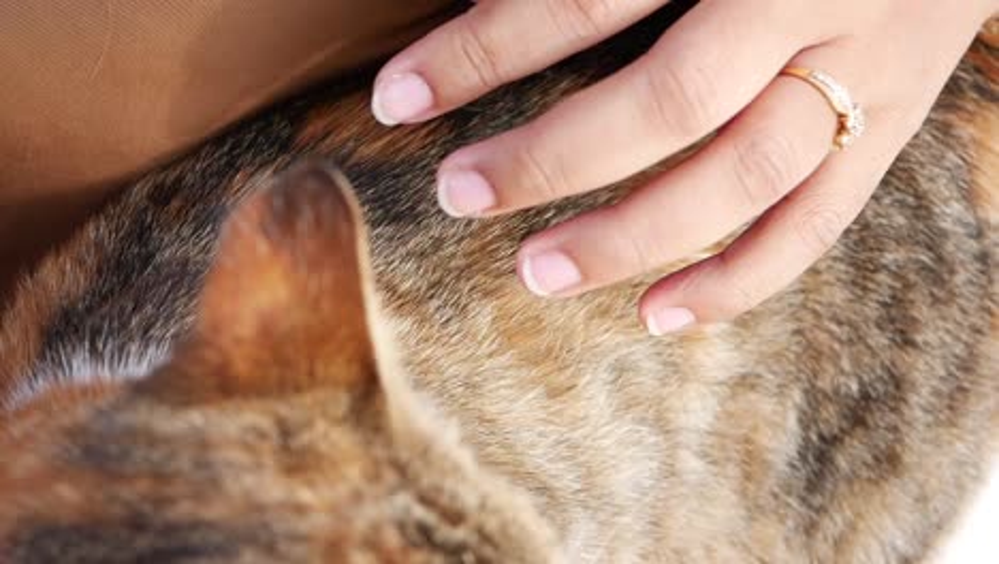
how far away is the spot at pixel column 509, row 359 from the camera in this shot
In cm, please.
40.1 centimetres

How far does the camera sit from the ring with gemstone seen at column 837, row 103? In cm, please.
39.7 centimetres

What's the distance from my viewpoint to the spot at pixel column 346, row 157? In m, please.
0.401 metres

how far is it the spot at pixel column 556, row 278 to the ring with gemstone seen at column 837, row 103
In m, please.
0.068 metres

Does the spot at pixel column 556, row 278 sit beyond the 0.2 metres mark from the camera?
yes

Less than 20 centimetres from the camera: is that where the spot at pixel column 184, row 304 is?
no

